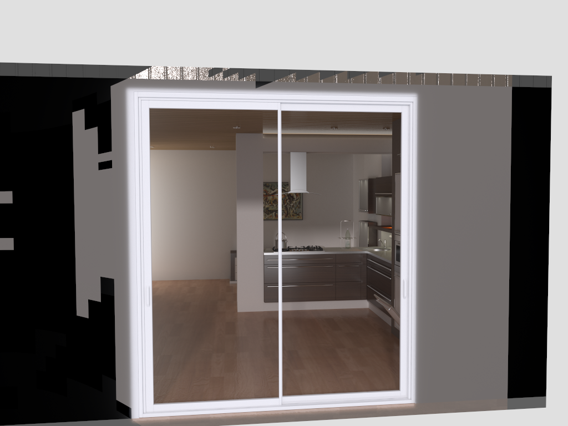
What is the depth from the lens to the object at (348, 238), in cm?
793.5
